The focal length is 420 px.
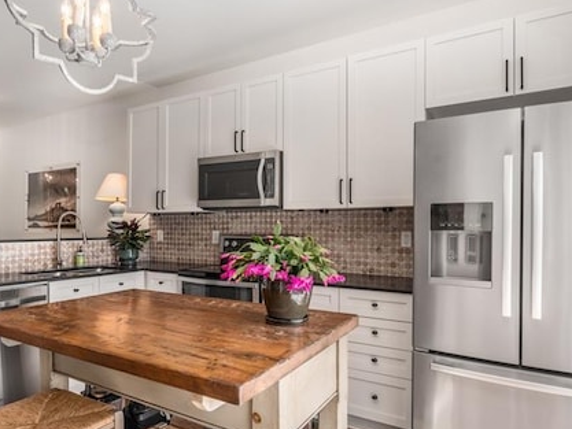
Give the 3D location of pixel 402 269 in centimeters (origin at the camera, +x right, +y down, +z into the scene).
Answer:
(82, 40, 304)

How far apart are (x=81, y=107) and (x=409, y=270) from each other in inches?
164

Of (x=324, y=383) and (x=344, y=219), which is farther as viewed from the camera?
(x=344, y=219)

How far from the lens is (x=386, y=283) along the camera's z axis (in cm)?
276

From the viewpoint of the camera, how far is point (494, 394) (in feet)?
6.53

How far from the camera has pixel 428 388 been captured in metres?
2.14

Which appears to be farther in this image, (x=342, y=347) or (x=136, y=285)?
(x=136, y=285)

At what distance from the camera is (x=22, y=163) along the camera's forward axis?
5451mm

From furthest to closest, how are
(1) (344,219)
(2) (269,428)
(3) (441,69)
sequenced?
1. (1) (344,219)
2. (3) (441,69)
3. (2) (269,428)

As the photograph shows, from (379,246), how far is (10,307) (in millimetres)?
2524

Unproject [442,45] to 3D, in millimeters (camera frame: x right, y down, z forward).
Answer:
(942, -1024, 2757)

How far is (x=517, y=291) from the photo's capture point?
1984 mm

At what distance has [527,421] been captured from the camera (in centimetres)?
192

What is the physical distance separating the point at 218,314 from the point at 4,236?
18.4 feet

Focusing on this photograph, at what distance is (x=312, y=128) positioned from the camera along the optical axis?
123 inches

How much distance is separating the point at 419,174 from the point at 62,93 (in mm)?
3939

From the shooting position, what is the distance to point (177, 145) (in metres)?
3.72

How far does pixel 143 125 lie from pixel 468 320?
3.22m

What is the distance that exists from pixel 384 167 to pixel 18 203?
16.5ft

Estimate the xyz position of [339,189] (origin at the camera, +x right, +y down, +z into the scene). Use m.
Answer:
(0.36, -0.17, 3.01)

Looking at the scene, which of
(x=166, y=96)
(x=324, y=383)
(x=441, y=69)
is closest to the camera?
(x=324, y=383)

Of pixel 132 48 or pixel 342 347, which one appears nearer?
pixel 342 347

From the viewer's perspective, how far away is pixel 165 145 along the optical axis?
3790 mm
